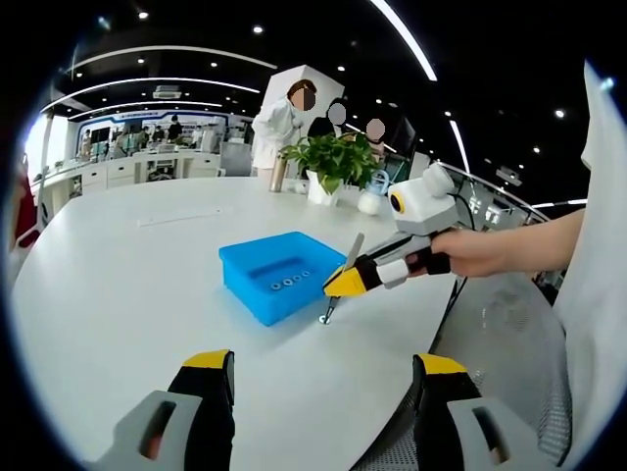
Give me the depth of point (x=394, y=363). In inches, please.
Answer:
8.9 inches.
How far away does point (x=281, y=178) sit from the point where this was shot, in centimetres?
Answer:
88.1 centimetres.
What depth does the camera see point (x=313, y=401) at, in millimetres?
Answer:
164 millimetres.
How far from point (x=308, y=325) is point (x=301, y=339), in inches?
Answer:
1.0 inches.
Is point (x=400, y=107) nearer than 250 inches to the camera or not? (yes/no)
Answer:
Yes.
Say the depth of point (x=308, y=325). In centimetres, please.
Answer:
25.6 centimetres.
